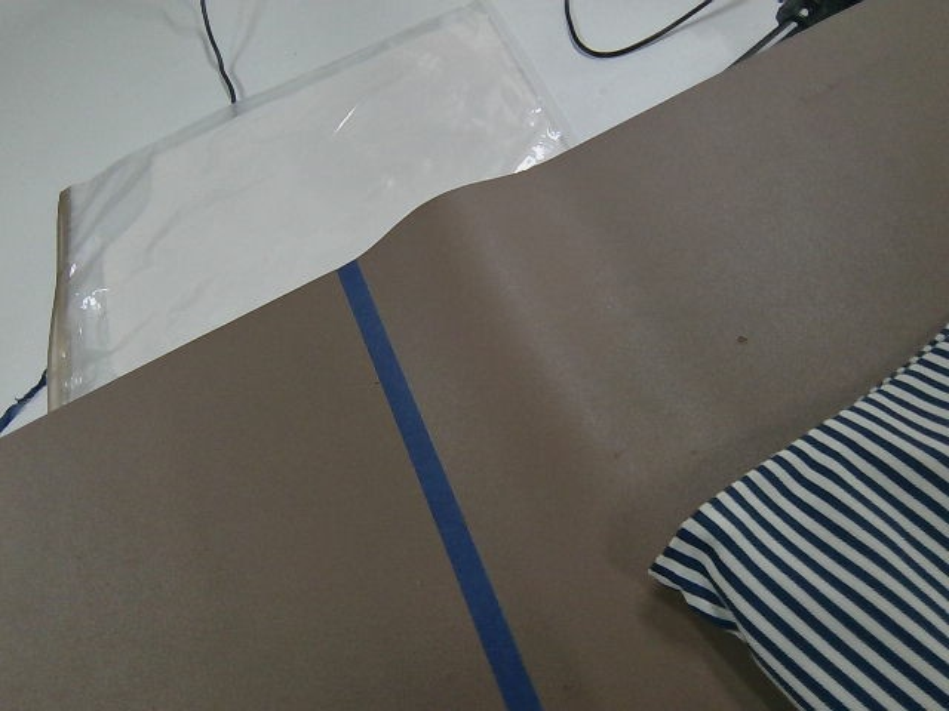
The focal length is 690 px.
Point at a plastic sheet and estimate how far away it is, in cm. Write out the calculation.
Location: (245, 206)
Edges: (56, 300), (521, 67)
Size in the image = √((521 - 56)² + (300 - 67)²) = 520 px
Real size ≈ 37.0 cm
Depth = focal length × real size / size in the image = 690 × 37.0 / 520 = 49.1 cm
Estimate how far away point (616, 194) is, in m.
0.29
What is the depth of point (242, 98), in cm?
54.7
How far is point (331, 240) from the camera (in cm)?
45.4
